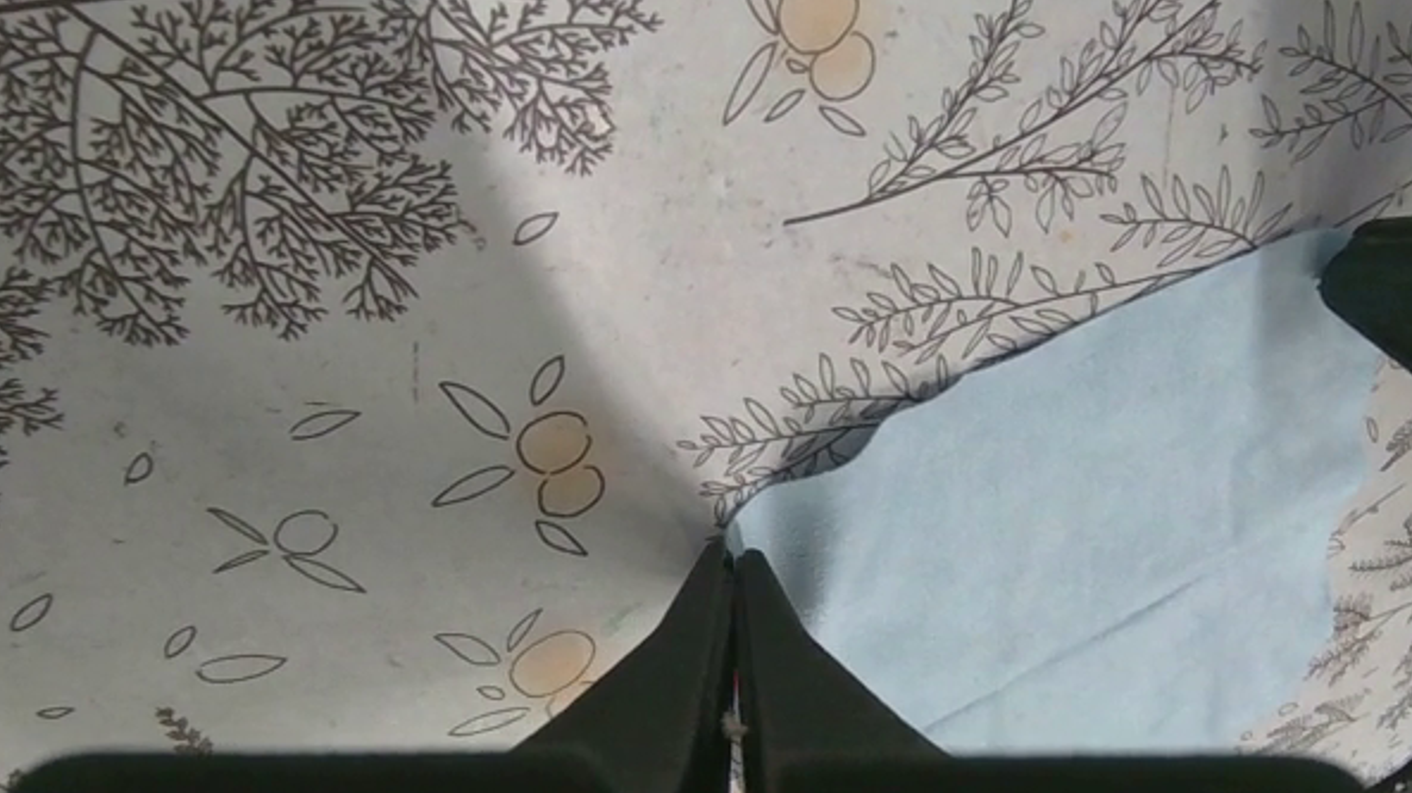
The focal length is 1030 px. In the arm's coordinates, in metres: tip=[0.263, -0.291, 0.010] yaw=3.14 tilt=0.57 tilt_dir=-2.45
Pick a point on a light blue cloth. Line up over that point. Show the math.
Light blue cloth: pixel (1053, 560)
Spot straight below the gripper: (729, 553)
Offset right in the picture: about 0.061 m
Offset up in the picture: about -0.020 m
Picture right, in the arm's axes = (cos(yaw), sin(yaw)) = (cos(3.14), sin(3.14)) = (-1.000, 0.002)
Picture up, in the arm's axes = (-sin(yaw), cos(yaw)) = (-0.002, -1.000)
Move = offset right * picture right + offset up * picture up = 0.061 * (-1.000, 0.002) + (-0.020) * (-0.002, -1.000) = (-0.061, 0.020) m
Goal = tip + move = (0.263, -0.291) + (-0.061, 0.020) = (0.202, -0.271) m
Length of the move = sqrt((-0.061)^2 + 0.020^2) = 0.064 m
Already lined up (within 0.02 m)? 0.064 >= 0.02, so no
